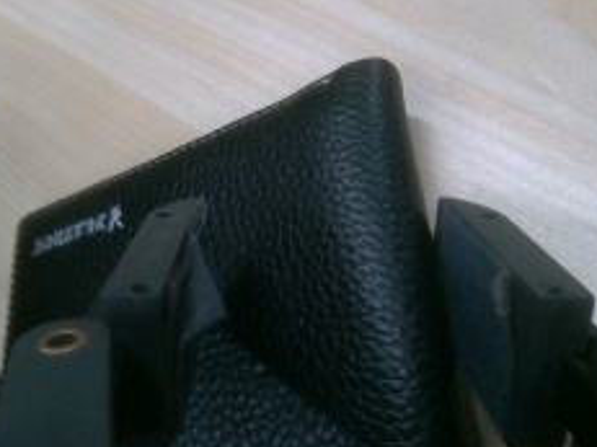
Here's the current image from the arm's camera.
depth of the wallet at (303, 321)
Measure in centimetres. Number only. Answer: 10.8
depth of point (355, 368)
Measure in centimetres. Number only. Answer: 10.0
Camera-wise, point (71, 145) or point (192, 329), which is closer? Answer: point (192, 329)
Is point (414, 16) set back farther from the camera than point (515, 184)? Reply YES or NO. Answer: YES
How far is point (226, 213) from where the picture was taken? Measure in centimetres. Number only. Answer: 11.3
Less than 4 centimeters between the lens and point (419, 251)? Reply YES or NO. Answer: NO
